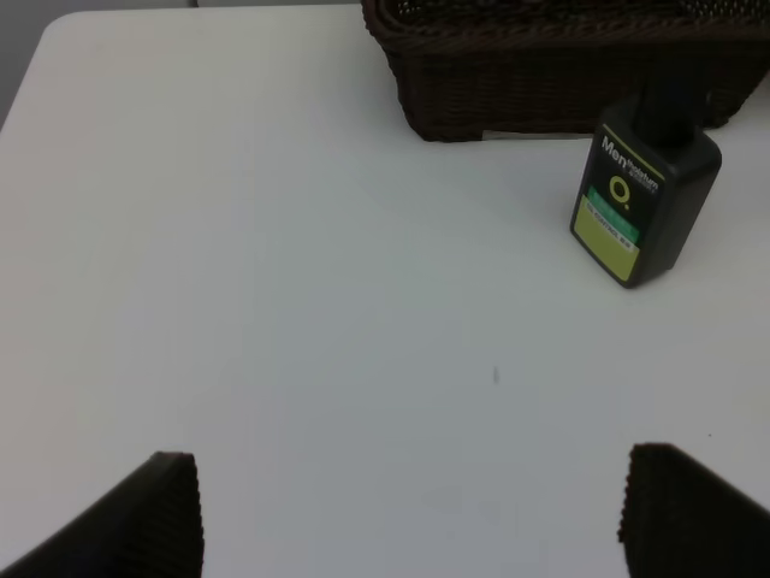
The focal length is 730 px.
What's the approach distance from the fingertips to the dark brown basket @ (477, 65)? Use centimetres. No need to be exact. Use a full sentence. Moving straight along its axis, the tool tip reaches the level of the dark brown basket @ (477, 65) after 37 cm.
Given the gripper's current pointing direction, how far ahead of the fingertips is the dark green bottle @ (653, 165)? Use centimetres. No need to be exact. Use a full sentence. Ignoring sideways offset, the dark green bottle @ (653, 165) is ahead of the fingertips along the gripper's pointing direction by 26 cm.
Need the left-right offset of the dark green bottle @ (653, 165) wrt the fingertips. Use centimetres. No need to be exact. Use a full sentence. The side offset from the fingertips to the dark green bottle @ (653, 165) works out to 13 cm to the right.
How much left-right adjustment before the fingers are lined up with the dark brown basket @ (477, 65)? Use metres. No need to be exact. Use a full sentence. The left/right displacement of the dark brown basket @ (477, 65) relative to the tool tip is 0.05 m to the right.
